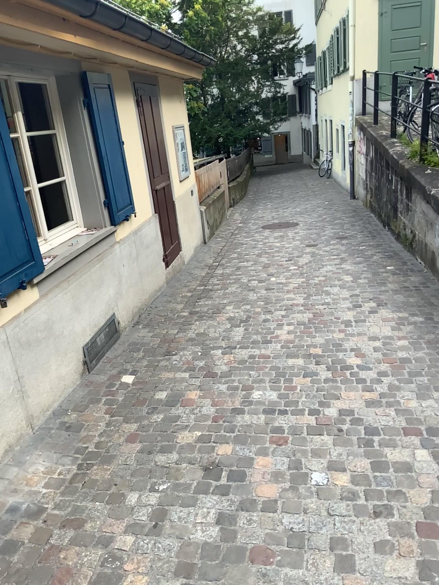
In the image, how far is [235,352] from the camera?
382cm

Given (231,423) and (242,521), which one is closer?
(242,521)

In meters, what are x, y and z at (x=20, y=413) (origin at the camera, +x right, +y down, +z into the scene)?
(-1.11, 0.72, 2.74)

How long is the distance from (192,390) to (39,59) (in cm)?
265

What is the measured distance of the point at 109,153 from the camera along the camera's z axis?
4.42m

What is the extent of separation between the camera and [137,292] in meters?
4.82

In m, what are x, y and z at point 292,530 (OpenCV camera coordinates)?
(0.31, 1.01, 2.00)

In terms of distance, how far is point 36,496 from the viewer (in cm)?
237

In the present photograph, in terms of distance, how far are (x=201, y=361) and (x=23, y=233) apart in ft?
5.27

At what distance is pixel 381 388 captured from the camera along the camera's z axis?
303 cm

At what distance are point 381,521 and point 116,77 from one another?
4.30 m

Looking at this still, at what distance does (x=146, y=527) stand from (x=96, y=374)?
1680 millimetres

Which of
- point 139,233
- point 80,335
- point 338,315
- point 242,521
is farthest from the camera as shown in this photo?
point 139,233

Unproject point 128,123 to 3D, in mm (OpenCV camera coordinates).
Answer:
(-916, -1648, 4922)

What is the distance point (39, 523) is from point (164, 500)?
1.87 ft

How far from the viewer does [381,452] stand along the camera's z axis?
95.4 inches

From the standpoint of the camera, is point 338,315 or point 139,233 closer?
point 338,315

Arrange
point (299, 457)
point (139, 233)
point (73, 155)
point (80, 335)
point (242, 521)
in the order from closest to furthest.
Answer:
point (242, 521), point (299, 457), point (80, 335), point (73, 155), point (139, 233)

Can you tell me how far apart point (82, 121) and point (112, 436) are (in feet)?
8.31

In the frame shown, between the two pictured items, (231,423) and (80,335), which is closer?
(231,423)

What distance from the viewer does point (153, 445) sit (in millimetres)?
2697

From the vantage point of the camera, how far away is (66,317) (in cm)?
337

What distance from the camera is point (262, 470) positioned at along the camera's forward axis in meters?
2.39
